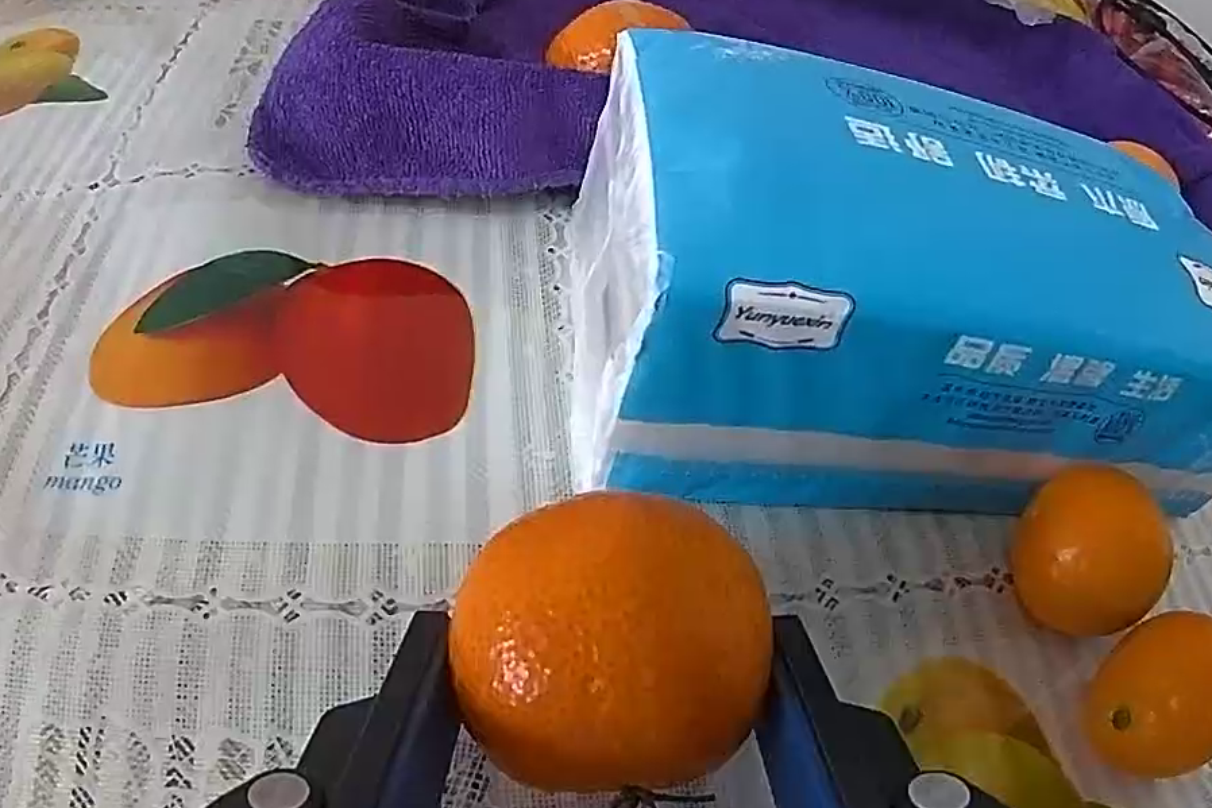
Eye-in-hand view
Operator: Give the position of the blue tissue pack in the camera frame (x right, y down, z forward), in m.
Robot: (0.033, -0.020, 0.114)
